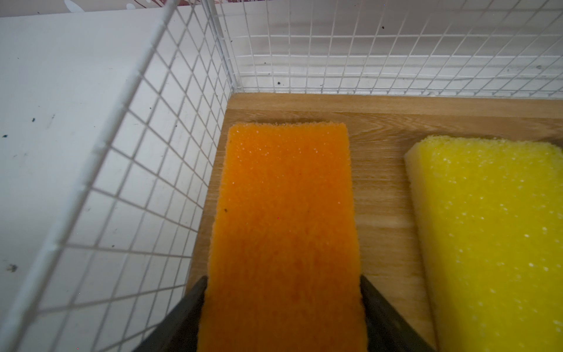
Question: Which way in the onboard image, up or down, gets the tool pointing at the orange sponge @ (286, 228)?
Answer: Up

Question: how far left-right is the orange sponge @ (286, 228) relative to the hand
I need it in centimetres.
Answer: 0.4 cm to the right

Question: what's the forward distance to the orange sponge @ (286, 228) from the fingertips along the approach axis
I need it in centimetres.
Answer: Approx. 0.9 cm

